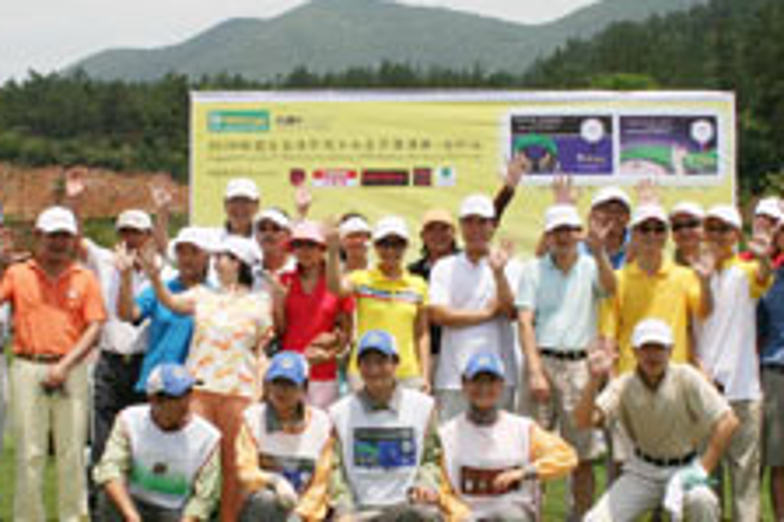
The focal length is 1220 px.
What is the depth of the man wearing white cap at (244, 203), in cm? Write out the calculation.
Edge pixels: (241, 177), (241, 236)
Physical size ≈ 38.2 cm
Size in pixels = 236 − 177 = 59 px
Depth = focal length × physical size / size in pixels = 1220 × 38.2 / 59 = 789.9 cm
